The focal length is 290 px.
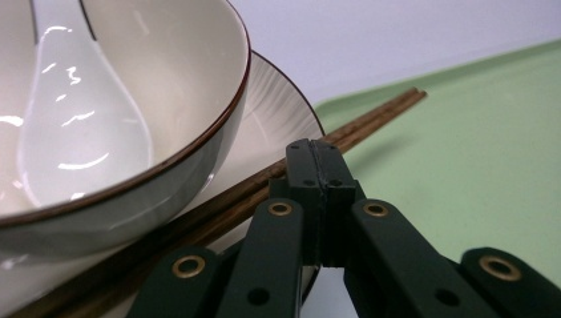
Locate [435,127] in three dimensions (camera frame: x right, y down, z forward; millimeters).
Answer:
(103, -21, 191)

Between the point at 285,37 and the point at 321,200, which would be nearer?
the point at 321,200

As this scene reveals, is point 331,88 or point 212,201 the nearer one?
point 212,201

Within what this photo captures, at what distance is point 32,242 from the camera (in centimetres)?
5.7

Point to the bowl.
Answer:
(192, 100)

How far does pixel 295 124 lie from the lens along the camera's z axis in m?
0.145

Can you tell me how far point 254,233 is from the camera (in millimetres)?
62

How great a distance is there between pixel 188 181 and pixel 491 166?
0.612 feet

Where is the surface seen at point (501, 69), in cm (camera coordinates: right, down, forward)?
(18.9, -7.6, 24.4)

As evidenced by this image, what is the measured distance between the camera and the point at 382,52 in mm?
237

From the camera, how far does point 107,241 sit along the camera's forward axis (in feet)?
0.239

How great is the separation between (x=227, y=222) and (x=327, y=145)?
4.3cm

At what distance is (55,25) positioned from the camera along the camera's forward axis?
111 mm

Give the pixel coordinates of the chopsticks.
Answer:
(370,116)

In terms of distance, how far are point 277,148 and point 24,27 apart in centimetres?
11.1

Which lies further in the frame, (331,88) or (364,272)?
(331,88)

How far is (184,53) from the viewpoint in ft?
0.386

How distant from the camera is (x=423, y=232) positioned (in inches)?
5.72

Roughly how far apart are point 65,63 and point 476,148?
227 mm
